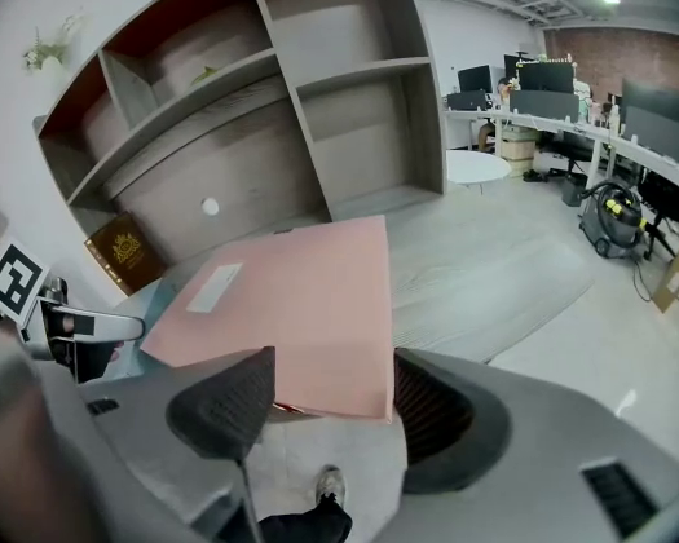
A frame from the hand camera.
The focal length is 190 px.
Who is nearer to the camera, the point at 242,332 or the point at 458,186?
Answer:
the point at 242,332
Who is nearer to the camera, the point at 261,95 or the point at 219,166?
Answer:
the point at 261,95
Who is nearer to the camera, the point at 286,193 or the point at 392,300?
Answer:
the point at 392,300
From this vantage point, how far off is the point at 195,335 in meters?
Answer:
~0.155 m
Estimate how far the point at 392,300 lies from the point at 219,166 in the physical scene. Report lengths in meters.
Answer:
~0.483 m
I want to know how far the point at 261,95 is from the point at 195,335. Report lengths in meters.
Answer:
~0.459 m
